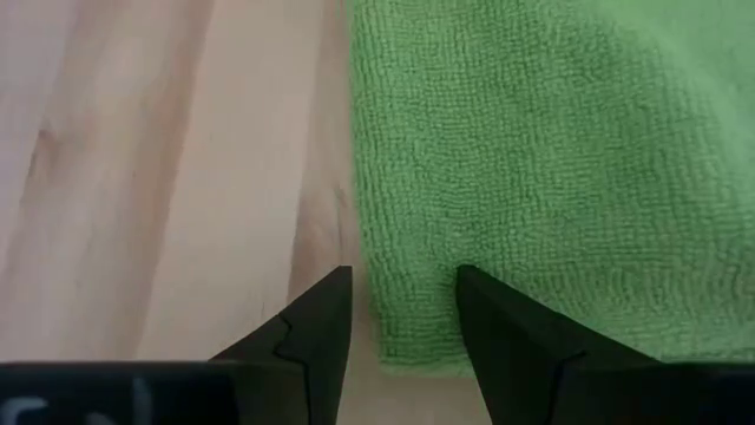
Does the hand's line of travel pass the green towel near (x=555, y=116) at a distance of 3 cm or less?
no
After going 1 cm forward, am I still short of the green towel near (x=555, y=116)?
yes
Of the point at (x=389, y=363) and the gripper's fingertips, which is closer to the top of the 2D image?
the gripper's fingertips
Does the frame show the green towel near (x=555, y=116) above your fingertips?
yes
